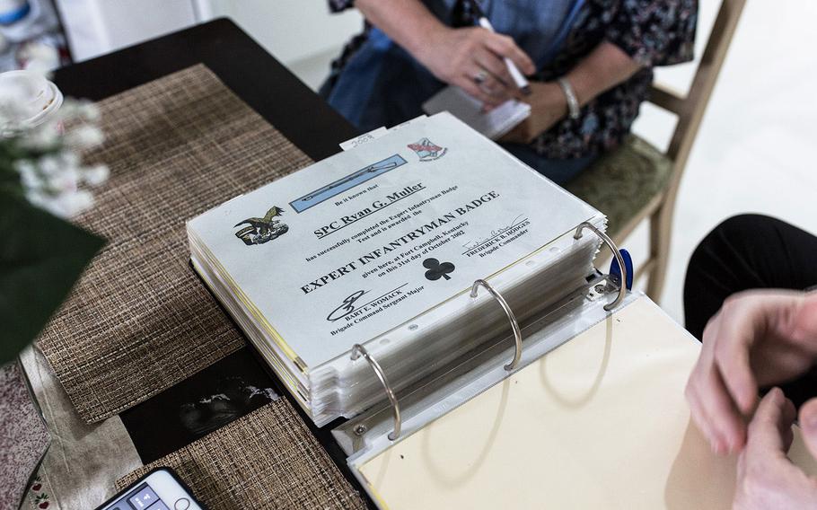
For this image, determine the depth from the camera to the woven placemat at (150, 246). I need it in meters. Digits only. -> 1.008
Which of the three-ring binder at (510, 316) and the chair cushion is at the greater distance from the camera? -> chair cushion
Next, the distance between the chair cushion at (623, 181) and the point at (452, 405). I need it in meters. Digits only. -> 0.770
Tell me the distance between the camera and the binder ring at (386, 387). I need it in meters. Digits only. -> 0.806
